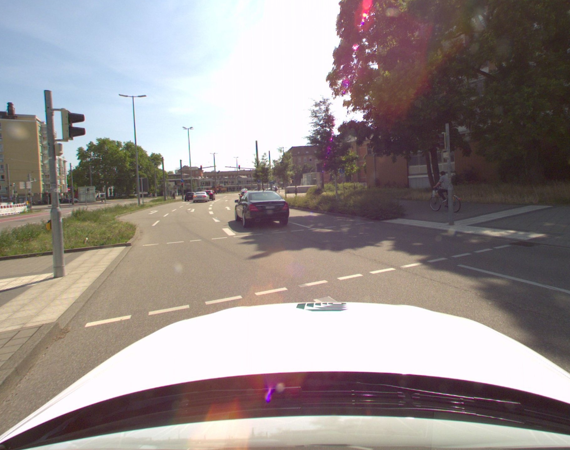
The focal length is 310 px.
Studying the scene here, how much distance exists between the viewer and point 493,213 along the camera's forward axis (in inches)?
440

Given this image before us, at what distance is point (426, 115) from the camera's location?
590 inches

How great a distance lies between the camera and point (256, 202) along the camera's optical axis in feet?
39.0

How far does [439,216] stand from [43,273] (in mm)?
12344

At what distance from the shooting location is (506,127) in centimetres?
1332

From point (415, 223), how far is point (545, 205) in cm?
601

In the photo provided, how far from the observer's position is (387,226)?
10.9 meters

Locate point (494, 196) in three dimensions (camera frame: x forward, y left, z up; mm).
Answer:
(14751, -10912, 1396)

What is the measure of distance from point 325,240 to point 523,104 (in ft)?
38.9

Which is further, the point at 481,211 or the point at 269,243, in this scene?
the point at 481,211

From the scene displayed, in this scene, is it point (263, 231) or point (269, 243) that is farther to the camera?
point (263, 231)

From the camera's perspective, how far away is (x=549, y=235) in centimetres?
724

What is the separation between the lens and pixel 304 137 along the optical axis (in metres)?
16.9

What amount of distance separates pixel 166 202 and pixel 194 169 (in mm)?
15100

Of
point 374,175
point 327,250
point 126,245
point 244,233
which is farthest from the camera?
point 374,175

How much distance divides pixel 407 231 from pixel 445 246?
2434 millimetres

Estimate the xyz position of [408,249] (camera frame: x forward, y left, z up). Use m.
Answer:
(6.91, -2.88, -0.56)

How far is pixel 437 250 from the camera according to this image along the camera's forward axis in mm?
6736

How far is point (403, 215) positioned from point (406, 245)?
258 inches

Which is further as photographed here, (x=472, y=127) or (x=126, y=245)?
(x=472, y=127)

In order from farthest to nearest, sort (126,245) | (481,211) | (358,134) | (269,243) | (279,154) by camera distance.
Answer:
(279,154), (358,134), (481,211), (126,245), (269,243)

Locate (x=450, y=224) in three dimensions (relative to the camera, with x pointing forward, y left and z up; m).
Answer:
(10.14, -5.78, 0.01)

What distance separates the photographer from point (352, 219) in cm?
1405
